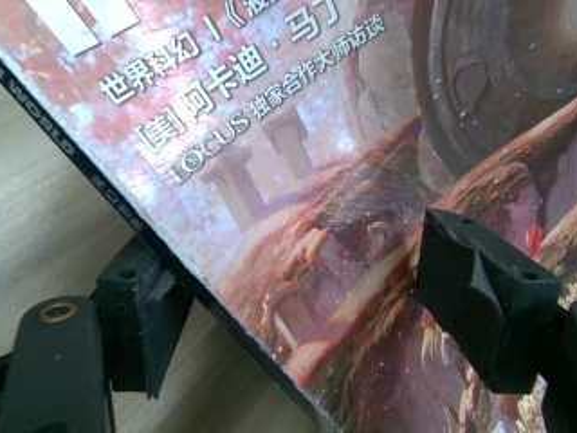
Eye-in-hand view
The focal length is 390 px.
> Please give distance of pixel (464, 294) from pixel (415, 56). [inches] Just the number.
2.4
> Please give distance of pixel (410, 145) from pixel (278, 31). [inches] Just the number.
1.7
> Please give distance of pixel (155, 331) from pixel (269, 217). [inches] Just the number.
1.1
